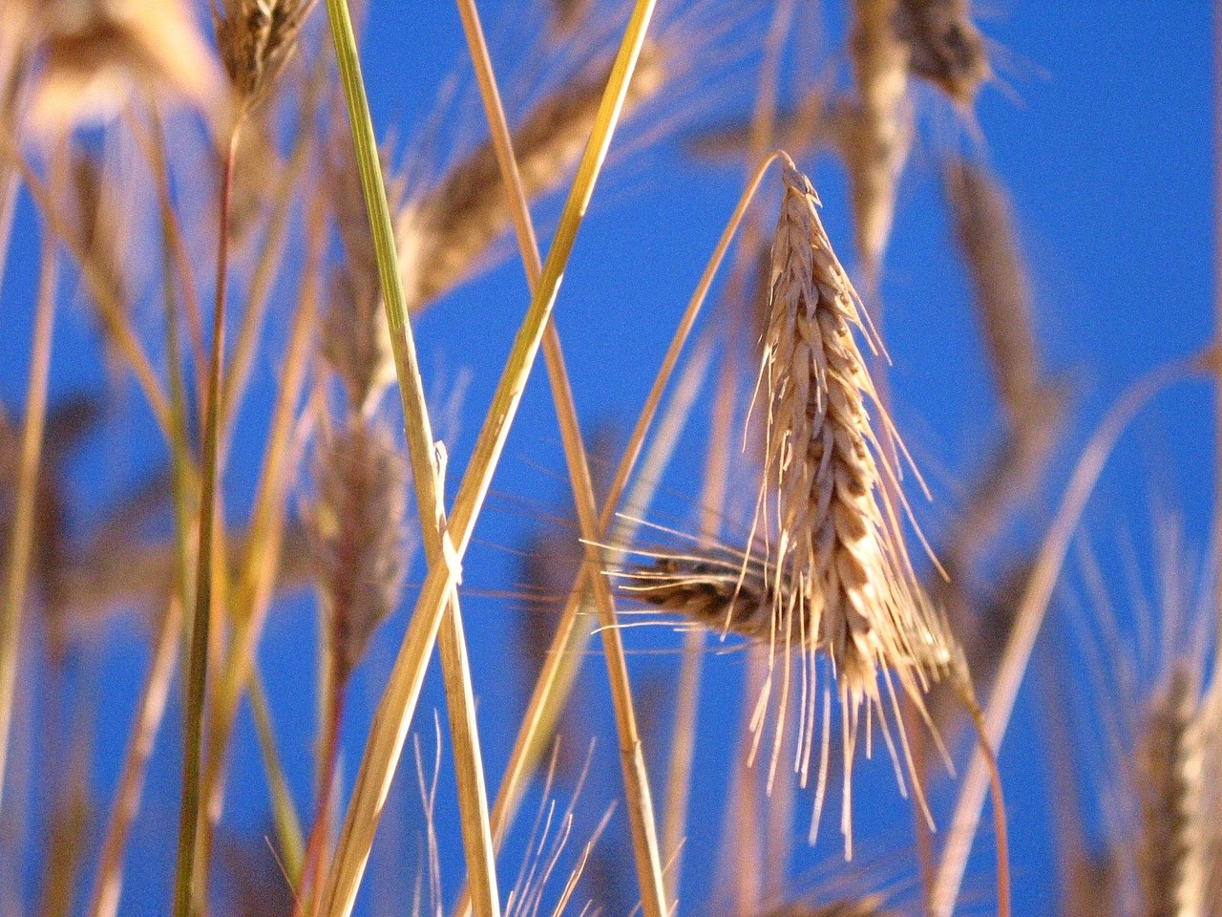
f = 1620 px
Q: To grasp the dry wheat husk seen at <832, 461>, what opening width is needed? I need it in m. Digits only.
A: 0.017
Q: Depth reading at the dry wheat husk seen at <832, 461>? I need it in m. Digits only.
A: 0.247
